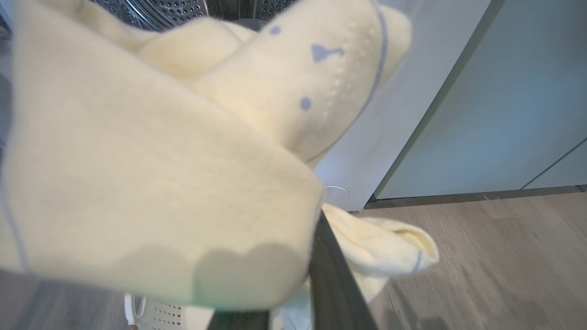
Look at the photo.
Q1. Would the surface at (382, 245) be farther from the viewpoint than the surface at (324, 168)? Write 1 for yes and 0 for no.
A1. 0

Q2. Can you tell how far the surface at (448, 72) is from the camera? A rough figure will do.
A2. ~27cm.

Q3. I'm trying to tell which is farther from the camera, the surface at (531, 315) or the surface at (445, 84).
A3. The surface at (531, 315).

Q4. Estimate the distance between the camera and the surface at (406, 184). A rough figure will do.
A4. ~46cm.

